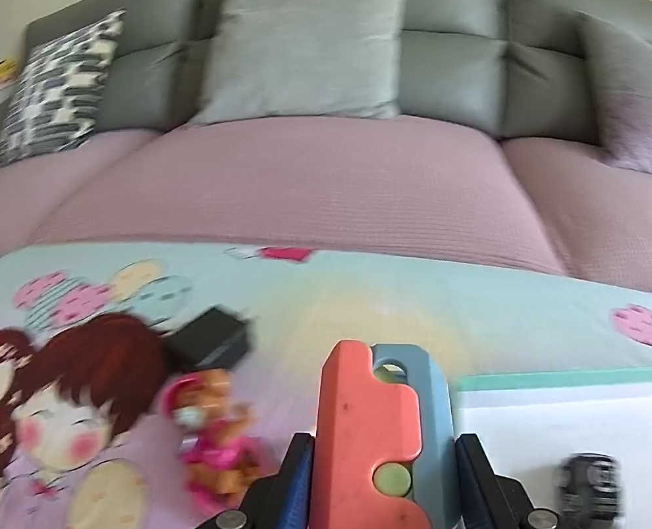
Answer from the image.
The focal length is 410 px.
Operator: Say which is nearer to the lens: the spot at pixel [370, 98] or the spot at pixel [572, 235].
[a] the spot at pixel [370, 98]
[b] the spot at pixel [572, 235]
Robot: b
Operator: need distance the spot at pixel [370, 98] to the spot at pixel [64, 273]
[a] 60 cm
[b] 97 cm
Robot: a
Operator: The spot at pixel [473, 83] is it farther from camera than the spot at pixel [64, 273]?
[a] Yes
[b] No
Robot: a
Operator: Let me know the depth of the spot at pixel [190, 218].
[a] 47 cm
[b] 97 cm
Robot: a
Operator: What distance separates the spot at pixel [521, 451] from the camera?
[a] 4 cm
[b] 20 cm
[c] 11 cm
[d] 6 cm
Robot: b
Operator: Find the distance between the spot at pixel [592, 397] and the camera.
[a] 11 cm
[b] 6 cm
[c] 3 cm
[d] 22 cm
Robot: d
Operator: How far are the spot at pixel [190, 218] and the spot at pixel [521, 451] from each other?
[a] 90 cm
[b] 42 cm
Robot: b
